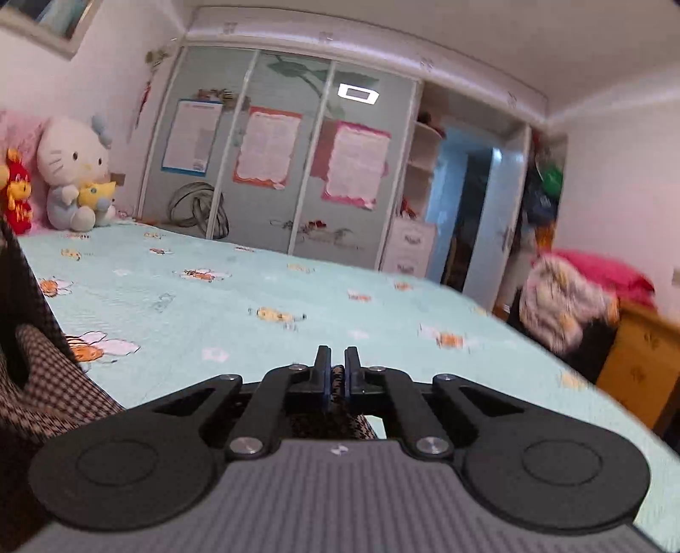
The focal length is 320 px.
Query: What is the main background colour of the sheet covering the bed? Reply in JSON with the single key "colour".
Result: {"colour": "light blue"}
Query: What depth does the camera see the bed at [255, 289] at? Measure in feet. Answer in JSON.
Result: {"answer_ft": 3.0}
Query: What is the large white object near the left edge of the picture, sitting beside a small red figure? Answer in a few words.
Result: A Hello Kitty plush toy
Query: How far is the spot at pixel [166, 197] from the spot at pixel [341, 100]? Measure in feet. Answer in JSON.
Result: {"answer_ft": 5.3}
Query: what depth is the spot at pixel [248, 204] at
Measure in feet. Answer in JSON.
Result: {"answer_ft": 7.6}
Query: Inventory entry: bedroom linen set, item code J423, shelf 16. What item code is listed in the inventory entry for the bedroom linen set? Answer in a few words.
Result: J423
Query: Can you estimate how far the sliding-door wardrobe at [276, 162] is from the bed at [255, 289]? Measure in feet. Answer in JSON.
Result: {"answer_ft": 5.4}
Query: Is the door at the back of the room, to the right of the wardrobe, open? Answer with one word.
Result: Yes
